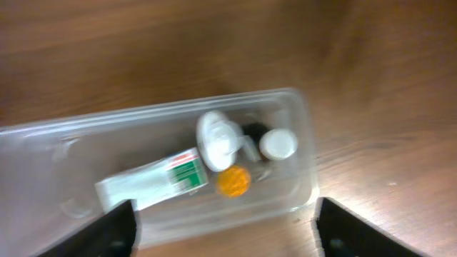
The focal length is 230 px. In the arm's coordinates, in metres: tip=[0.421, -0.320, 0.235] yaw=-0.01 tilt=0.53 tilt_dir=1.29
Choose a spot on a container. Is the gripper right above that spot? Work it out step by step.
Container: at (61, 153)
Where the gripper would land: (201, 161)
Error right in the picture ≈ -0.186 m
Error up in the picture ≈ 0.009 m
Picture right, in the arm's axes = (cos(yaw), sin(yaw)) = (cos(-0.01), sin(-0.01)) = (1.000, -0.010)
Picture up, in the arm's axes = (-sin(yaw), cos(yaw)) = (0.010, 1.000)
Move = error right × picture right + error up × picture up = -0.186 × (1.000, -0.010) + 0.009 × (0.010, 1.000) = (-0.186, 0.011) m
Goal = tip + move = (0.421, -0.320) + (-0.186, 0.011) = (0.235, -0.309) m
Distance to move = √((-0.186)² + 0.011²) = 0.186 m
Lined up (within 0.02 m)? 0.186 ≥ 0.02, so no
